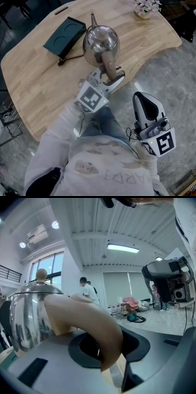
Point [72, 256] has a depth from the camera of 1.9 metres.
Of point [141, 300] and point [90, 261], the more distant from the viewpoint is point [141, 300].
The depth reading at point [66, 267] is 3.0 metres.
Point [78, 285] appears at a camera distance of 3.1 metres.
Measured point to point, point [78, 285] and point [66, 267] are 1.3 metres apart.
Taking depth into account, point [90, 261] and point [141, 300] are 4.2 metres apart.
